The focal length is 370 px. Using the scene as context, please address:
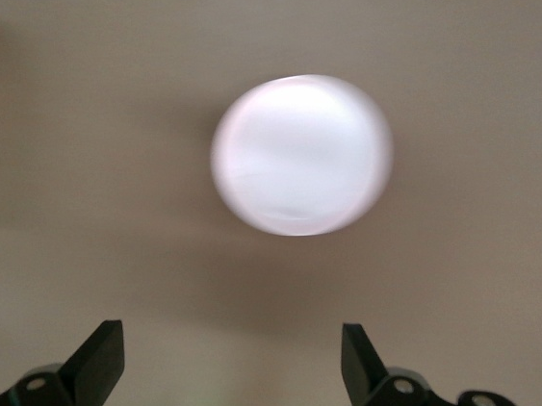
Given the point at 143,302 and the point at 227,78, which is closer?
the point at 227,78

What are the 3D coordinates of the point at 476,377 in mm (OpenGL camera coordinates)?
(292, -249, -539)

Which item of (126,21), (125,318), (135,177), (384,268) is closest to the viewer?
(126,21)

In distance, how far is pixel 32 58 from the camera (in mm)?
403

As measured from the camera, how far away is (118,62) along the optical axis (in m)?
0.404

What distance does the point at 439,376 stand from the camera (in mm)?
540

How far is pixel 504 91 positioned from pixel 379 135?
0.141 metres

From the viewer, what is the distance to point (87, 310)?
20.27 inches

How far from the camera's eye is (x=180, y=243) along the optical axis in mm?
479

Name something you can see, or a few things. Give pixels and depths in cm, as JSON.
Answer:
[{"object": "pink plate", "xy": [301, 154], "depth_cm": 43.5}]

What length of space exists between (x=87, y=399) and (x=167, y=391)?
0.506 metres

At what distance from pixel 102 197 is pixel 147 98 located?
139mm

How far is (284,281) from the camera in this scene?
1.621 feet

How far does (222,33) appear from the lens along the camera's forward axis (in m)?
0.394

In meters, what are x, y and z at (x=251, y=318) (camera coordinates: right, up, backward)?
(-0.027, -0.159, -0.514)

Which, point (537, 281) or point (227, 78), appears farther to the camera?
point (537, 281)

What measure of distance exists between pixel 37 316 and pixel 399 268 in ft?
1.657

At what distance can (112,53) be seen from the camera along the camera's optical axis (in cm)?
40.1
